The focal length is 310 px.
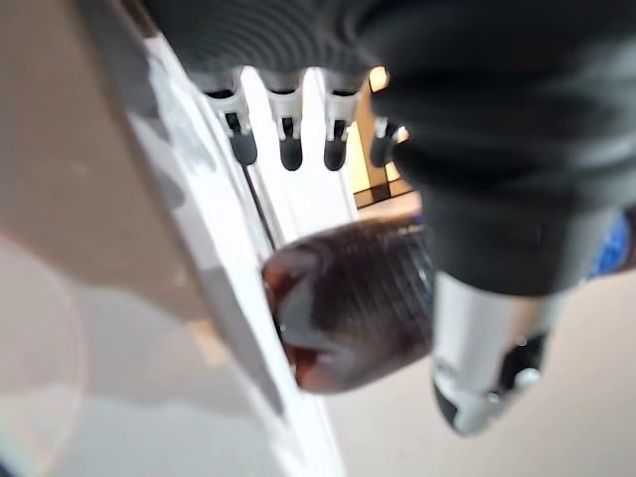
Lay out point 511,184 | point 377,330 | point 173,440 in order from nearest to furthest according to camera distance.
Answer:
point 511,184 → point 173,440 → point 377,330

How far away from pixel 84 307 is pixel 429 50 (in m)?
0.076

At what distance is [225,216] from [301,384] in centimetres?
7.0

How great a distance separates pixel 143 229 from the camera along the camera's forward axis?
63mm

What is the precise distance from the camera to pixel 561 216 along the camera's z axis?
0.171 feet

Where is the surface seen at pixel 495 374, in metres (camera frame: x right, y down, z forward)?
(0.040, 0.028, 0.074)

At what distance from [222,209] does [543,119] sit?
0.318ft

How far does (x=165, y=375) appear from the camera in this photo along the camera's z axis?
0.070m

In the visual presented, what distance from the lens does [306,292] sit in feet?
0.377

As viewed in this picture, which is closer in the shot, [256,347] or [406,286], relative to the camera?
[256,347]

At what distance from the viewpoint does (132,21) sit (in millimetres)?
66

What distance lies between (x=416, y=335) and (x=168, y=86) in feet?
0.368

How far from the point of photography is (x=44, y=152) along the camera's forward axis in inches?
2.12

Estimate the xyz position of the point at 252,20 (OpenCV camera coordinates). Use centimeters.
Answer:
(-1.4, -4.7, 6.2)

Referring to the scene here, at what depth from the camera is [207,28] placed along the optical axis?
0.067 metres

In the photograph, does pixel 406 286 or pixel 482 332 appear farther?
pixel 406 286

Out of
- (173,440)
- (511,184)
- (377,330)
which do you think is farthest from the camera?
(377,330)

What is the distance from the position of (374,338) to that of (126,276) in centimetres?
8.1

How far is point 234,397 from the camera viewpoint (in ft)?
0.254

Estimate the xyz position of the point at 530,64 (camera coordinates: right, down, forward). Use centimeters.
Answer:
(2.8, -2.7, 4.3)

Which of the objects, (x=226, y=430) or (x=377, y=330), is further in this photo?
(x=377, y=330)

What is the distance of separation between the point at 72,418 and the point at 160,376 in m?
0.017

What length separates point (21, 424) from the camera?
0.057 meters
